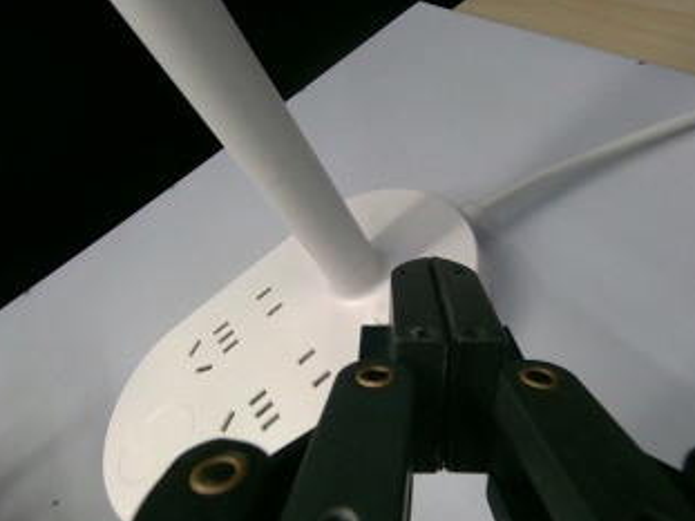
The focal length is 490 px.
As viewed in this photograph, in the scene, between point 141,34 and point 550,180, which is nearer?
point 141,34

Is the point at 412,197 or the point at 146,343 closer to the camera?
the point at 412,197

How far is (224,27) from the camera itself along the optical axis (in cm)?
12.3

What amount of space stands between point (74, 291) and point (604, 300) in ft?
1.093

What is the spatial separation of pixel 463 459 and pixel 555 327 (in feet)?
0.423

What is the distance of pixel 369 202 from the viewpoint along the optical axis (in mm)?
232

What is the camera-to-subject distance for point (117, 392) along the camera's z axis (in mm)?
272

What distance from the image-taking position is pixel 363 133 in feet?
1.065

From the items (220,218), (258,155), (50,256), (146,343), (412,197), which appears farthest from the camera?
(50,256)

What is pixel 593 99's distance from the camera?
0.255 metres

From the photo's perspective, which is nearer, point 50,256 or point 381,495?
point 381,495

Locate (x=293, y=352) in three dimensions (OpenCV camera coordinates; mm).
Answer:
(-21, 37, 197)

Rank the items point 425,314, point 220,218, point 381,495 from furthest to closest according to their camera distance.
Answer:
point 220,218 → point 425,314 → point 381,495

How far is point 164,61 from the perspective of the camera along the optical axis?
124 mm

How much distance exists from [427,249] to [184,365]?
0.117 meters

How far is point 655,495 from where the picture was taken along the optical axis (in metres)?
0.046

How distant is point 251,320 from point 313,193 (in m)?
0.080

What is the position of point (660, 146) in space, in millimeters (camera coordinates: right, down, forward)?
(148, -54, 219)

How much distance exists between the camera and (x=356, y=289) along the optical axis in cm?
19.7

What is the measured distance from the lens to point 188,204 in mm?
358

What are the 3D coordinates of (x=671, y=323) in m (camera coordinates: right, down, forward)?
(0.120, 0.023, 0.171)

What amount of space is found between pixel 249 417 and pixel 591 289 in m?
0.145

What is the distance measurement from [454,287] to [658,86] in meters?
0.229
